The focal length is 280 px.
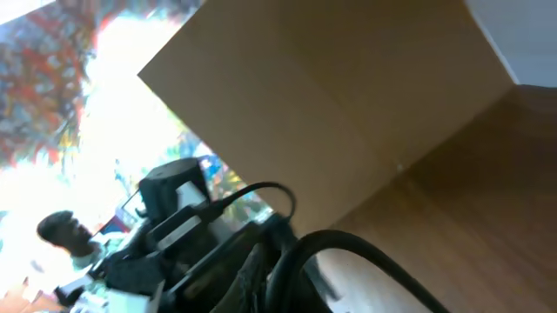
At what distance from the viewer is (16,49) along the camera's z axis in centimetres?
235.0

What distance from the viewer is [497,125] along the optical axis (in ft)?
2.561

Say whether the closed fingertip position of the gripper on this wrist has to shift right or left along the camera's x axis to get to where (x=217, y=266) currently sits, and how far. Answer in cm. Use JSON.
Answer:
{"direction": "left", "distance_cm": 5.1}

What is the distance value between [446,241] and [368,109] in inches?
16.69

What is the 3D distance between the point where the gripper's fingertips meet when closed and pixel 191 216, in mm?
156

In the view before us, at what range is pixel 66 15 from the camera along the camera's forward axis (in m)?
2.314

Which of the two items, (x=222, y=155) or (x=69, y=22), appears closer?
(x=222, y=155)

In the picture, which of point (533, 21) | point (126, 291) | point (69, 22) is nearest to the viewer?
point (126, 291)

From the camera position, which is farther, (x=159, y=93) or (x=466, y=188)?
(x=159, y=93)

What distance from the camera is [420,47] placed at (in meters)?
0.818

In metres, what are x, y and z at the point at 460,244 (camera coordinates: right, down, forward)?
(0.398, 0.192, 0.602)

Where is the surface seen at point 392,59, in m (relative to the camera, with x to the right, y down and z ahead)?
(0.341, -0.282, 0.827)

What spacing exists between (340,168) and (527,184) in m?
0.462

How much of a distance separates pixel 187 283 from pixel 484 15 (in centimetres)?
97.9

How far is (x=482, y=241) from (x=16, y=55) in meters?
3.319

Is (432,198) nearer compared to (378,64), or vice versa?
(432,198)

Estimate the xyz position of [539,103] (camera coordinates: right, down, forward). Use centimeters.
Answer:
(69.3, -13.6, 73.7)

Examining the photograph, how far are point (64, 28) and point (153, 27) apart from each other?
0.730 m

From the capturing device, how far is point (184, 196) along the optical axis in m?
0.285

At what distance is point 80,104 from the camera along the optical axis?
2.465m

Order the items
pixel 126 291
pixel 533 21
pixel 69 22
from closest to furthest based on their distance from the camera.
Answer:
pixel 126 291 < pixel 533 21 < pixel 69 22

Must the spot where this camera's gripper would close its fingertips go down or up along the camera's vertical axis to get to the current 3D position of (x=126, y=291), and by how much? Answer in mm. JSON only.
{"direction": "down", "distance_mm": 121}

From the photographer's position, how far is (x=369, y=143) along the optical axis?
0.899m

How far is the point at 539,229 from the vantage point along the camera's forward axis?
20.48 inches

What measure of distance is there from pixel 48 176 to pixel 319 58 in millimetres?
2887

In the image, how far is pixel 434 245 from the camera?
2.114ft

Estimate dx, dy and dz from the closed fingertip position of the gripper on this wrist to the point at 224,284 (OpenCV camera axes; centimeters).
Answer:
(-4.5, 8.0, 15.6)
